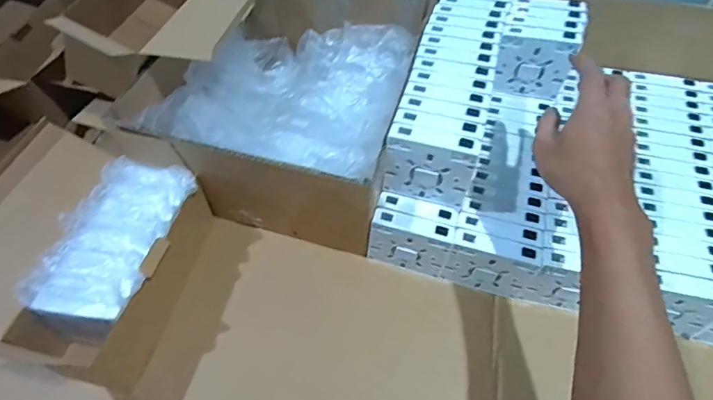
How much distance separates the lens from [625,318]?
0.309 meters

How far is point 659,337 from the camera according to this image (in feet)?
0.983

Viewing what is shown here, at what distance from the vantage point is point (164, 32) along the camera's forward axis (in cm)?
49.6

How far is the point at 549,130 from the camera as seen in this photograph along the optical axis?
396 mm

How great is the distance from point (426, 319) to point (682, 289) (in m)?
0.240

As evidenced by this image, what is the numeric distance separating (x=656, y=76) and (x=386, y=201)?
41.9cm

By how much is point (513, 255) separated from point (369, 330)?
16.6 centimetres

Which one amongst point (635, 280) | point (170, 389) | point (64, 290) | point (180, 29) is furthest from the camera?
point (180, 29)

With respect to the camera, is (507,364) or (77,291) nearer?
(77,291)

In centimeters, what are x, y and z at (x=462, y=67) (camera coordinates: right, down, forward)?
(11.4, -14.5, 47.4)

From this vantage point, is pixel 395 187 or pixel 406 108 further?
pixel 395 187

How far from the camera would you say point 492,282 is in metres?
0.498

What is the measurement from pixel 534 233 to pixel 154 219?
39.4 cm

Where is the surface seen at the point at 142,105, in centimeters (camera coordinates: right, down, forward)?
(-25.3, -11.2, 49.2)

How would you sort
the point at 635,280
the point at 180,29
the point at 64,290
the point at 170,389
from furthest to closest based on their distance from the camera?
the point at 180,29 > the point at 170,389 > the point at 64,290 > the point at 635,280

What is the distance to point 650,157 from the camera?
0.525 m

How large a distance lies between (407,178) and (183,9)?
35.7 cm

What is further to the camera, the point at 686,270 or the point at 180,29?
the point at 180,29

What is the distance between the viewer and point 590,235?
1.126ft

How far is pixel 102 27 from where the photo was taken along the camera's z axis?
55.2cm

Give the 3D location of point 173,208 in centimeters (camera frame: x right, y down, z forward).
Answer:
(-19.5, 0.9, 45.2)

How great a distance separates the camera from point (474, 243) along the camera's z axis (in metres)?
0.458

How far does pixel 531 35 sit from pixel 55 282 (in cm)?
56.4
